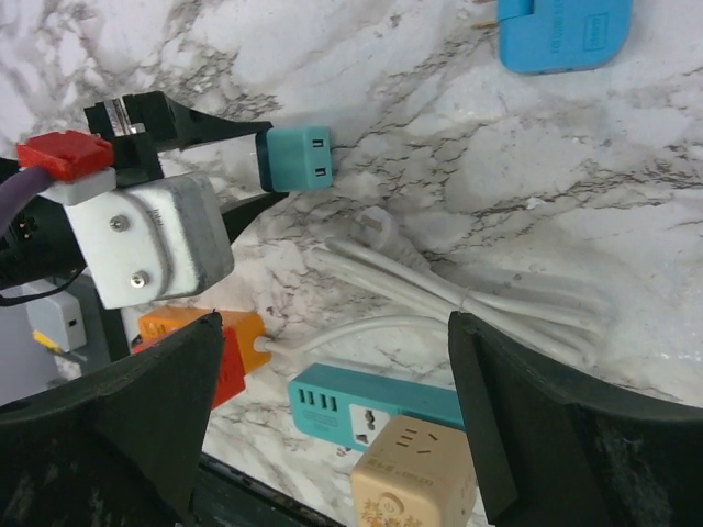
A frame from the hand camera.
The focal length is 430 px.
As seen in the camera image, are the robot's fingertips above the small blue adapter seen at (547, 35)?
No.
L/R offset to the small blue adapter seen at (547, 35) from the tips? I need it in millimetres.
Something like 97 mm right.
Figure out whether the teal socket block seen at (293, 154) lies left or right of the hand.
Easy: left.
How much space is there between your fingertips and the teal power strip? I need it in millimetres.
Approximately 191 mm.
